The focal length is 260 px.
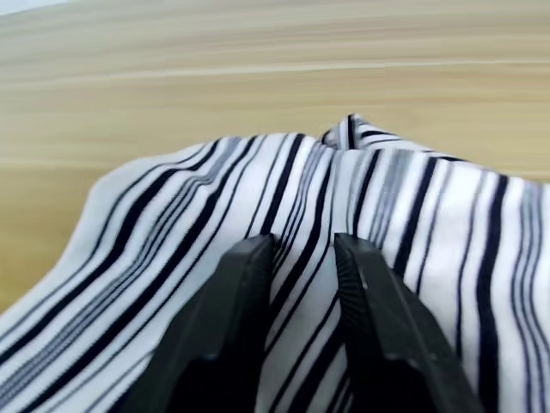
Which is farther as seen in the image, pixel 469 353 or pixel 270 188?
pixel 270 188

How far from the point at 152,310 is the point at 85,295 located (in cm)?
2.5

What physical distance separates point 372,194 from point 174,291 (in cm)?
8.4

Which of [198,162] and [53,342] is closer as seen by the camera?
[53,342]

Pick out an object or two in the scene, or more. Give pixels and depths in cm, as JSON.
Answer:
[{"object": "striped cloth", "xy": [171, 215], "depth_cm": 10.7}]

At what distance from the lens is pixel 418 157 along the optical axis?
106mm

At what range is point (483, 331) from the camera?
78 millimetres

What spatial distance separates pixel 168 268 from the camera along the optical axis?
0.100 meters

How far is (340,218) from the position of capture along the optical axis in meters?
0.103

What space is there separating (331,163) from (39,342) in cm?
12.4

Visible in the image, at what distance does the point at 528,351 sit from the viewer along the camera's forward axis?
7.2 cm

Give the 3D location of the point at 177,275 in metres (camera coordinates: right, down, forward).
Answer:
(-0.039, 0.021, 0.100)

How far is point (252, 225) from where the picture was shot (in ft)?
0.352

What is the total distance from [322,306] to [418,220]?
4.7 centimetres

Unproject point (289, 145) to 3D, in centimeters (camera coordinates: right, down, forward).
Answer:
(0.5, -3.6, 12.4)

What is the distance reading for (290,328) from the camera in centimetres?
8.8

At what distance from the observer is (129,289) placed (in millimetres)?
95

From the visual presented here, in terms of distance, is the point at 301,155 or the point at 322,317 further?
the point at 301,155
